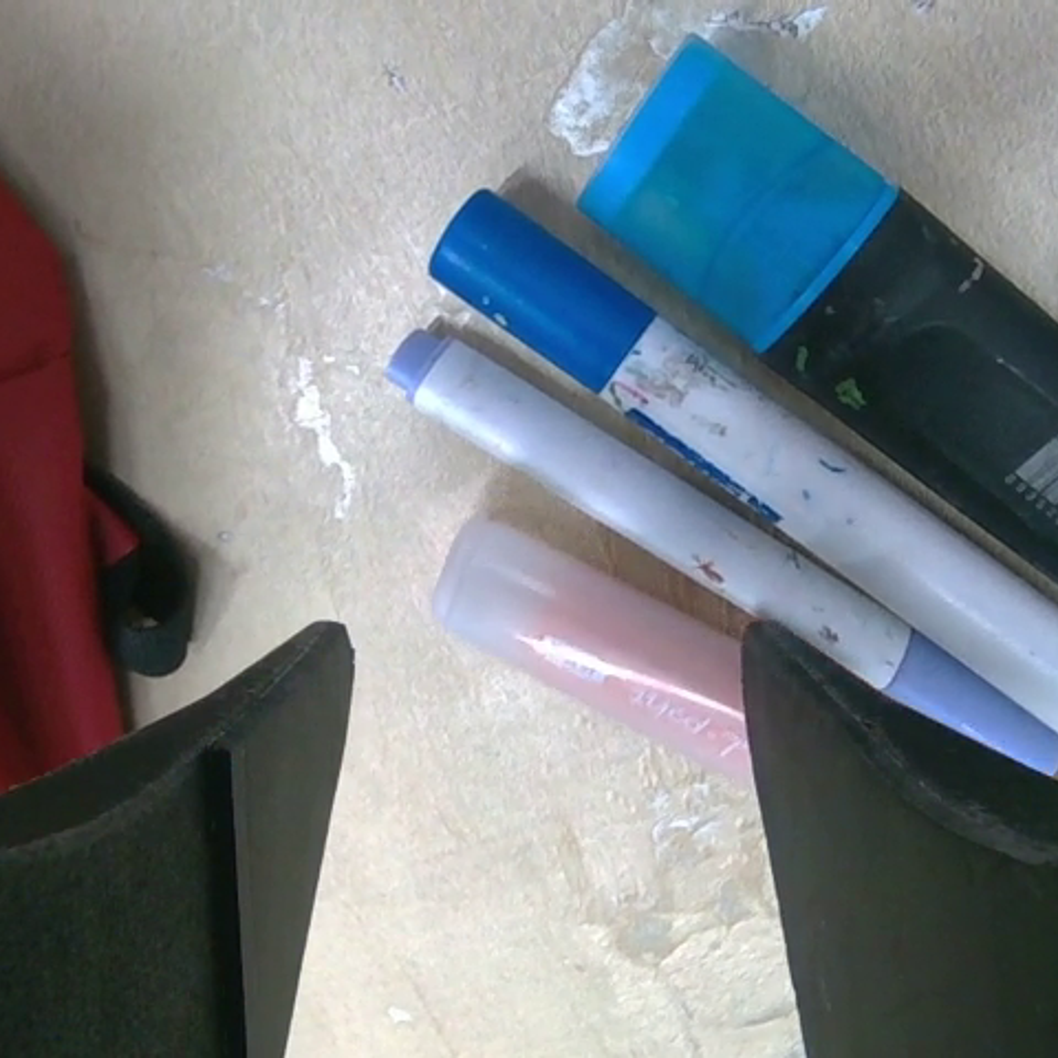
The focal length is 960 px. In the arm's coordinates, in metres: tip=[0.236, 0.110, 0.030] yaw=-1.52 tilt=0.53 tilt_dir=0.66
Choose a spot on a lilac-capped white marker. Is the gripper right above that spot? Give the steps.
Lilac-capped white marker: at (664, 519)
Spot straight below the gripper: (557, 624)
Error right in the picture ≈ 0.015 m
Error up in the picture ≈ 0.018 m
Picture right, in the arm's axes = (cos(yaw), sin(yaw)) = (cos(-1.52), sin(-1.52)) = (0.051, -0.999)
Picture up, in the arm's axes = (-sin(yaw), cos(yaw)) = (0.999, 0.051)
Move = error right * picture right + error up * picture up = 0.015 * (0.051, -0.999) + 0.018 * (0.999, 0.051) = (0.019, -0.014) m
Goal = tip + move = (0.236, 0.110) + (0.019, -0.014) = (0.255, 0.096) m
Length of the move = sqrt(0.019^2 + (-0.014)^2) = 0.024 m
Lined up (within 0.02 m)? 0.024 >= 0.02, so no
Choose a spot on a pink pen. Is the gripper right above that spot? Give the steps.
Pink pen: at (620, 653)
Spot straight below the gripper: (557, 624)
Error right in the picture ≈ 0.010 m
Error up in the picture ≈ -0.004 m
Picture right, in the arm's axes = (cos(yaw), sin(yaw)) = (cos(-1.52), sin(-1.52)) = (0.051, -0.999)
Picture up, in the arm's axes = (-sin(yaw), cos(yaw)) = (0.999, 0.051)
Move = error right * picture right + error up * picture up = 0.010 * (0.051, -0.999) + (-0.004) * (0.999, 0.051) = (-0.003, -0.010) m
Goal = tip + move = (0.236, 0.110) + (-0.003, -0.010) = (0.233, 0.100) m
Length of the move = sqrt((-0.003)^2 + (-0.010)^2) = 0.010 m
Lined up (within 0.02 m)? 0.010 < 0.02, so yes
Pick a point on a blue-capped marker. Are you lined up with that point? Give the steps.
Blue-capped marker: at (838, 519)
Spot straight below the gripper: (557, 624)
Error right in the picture ≈ 0.040 m
Error up in the picture ≈ 0.023 m
Picture right, in the arm's axes = (cos(yaw), sin(yaw)) = (cos(-1.52), sin(-1.52)) = (0.051, -0.999)
Picture up, in the arm's axes = (-sin(yaw), cos(yaw)) = (0.999, 0.051)
Move = error right * picture right + error up * picture up = 0.040 * (0.051, -0.999) + 0.023 * (0.999, 0.051) = (0.025, -0.039) m
Goal = tip + move = (0.236, 0.110) + (0.025, -0.039) = (0.261, 0.071) m
Length of the move = sqrt(0.025^2 + (-0.039)^2) = 0.046 m
Lined up (within 0.02 m)? 0.046 >= 0.02, so no
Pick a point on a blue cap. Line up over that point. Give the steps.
Blue cap: at (746, 195)
Spot straight below the gripper: (557, 624)
Error right in the picture ≈ 0.024 m
Error up in the picture ≈ 0.067 m
Picture right, in the arm's axes = (cos(yaw), sin(yaw)) = (cos(-1.52), sin(-1.52)) = (0.051, -0.999)
Picture up, in the arm's axes = (-sin(yaw), cos(yaw)) = (0.999, 0.051)
Move = error right * picture right + error up * picture up = 0.024 * (0.051, -0.999) + 0.067 * (0.999, 0.051) = (0.068, -0.021) m
Goal = tip + move = (0.236, 0.110) + (0.068, -0.021) = (0.304, 0.089) m
Length of the move = sqrt(0.068^2 + (-0.021)^2) = 0.071 m
Already lined up (within 0.02 m)? 0.071 >= 0.02, so no
